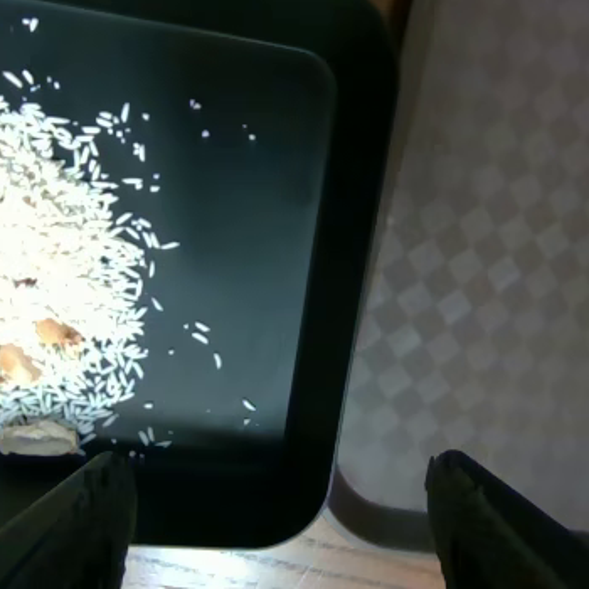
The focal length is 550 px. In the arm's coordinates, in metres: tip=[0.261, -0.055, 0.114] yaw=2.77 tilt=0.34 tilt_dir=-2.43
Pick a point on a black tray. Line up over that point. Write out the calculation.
Black tray: at (275, 51)
Spot straight below the gripper: (223, 325)
Error right in the picture ≈ 0.019 m
Error up in the picture ≈ 0.101 m
Picture right, in the arm's axes = (cos(yaw), sin(yaw)) = (cos(2.77), sin(2.77)) = (-0.932, 0.363)
Picture up, in the arm's axes = (-sin(yaw), cos(yaw)) = (-0.363, -0.932)
Move = error right · picture right + error up · picture up = 0.019 · (-0.932, 0.363) + 0.101 · (-0.363, -0.932) = (-0.054, -0.087) m
Target = tip + move = (0.261, -0.055) + (-0.054, -0.087) = (0.207, -0.142) m
Distance to move = √((-0.054)² + (-0.087)²) = 0.102 m
Lined up to begin with (within 0.02 m)? 0.102 ≥ 0.02, so no
